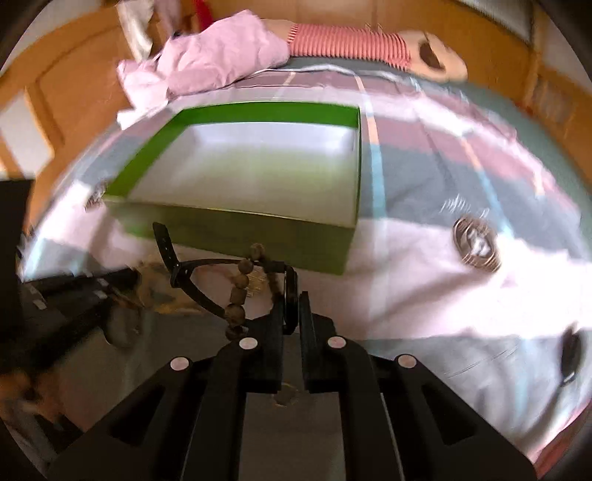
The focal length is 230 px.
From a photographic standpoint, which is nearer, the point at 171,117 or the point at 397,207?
the point at 397,207

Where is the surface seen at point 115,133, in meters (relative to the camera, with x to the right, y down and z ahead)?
(-0.530, -0.322, 0.467)

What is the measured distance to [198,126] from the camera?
1.048 ft

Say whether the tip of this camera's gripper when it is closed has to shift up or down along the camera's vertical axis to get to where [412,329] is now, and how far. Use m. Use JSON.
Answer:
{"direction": "down", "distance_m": 0.039}

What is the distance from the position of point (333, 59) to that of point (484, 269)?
36.83 inches

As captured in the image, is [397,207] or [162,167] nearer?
[397,207]

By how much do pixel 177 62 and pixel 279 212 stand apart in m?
0.658

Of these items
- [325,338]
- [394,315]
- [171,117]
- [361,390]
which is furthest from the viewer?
[171,117]

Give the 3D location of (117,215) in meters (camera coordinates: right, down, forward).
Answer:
(-0.208, -0.030, 0.212)

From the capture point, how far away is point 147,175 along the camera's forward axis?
10.28 inches

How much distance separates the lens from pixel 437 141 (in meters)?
0.324

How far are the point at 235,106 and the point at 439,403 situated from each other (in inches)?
14.36

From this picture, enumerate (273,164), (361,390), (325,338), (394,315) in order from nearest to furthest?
(361,390) < (325,338) < (394,315) < (273,164)

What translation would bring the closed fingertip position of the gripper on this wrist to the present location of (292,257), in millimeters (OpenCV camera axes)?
(-1, -22, 66)

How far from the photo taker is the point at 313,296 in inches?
7.62

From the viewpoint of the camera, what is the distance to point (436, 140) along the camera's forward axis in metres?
0.326

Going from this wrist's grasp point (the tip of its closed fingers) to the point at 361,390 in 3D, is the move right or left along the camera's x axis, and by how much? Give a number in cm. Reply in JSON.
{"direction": "right", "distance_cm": 1.8}

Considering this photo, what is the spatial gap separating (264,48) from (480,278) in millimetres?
795

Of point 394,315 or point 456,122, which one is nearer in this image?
point 394,315

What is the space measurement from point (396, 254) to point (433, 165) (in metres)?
0.184

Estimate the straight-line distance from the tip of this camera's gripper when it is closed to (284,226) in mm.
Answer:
56

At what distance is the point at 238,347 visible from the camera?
2.85 inches

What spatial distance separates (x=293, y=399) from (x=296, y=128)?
1.052ft

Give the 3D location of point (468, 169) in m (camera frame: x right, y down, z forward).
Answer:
(0.290, -0.118, 0.281)

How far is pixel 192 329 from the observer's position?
18.2 centimetres

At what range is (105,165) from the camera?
0.350 m

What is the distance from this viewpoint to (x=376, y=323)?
0.572ft
